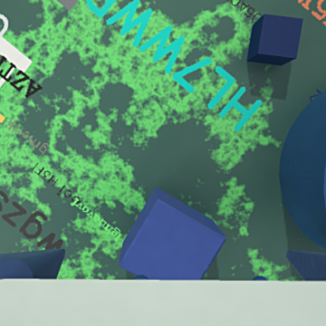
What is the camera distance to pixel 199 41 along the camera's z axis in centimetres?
19.0

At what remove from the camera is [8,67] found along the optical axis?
0.186 meters

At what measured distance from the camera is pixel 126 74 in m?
0.189

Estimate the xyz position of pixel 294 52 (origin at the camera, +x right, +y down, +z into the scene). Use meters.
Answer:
(0.063, -0.053, 0.175)

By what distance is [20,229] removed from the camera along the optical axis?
7.63 inches

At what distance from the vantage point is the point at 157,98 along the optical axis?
19.1 centimetres

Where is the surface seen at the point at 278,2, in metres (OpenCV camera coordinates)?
(0.060, -0.085, 0.191)

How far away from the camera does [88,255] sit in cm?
19.7

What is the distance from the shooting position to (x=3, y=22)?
0.183m

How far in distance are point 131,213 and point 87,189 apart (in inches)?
1.11

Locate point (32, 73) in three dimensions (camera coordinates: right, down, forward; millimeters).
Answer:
(-72, -49, 187)

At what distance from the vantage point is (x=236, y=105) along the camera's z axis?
0.194m

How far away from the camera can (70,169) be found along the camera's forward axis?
19.2 cm
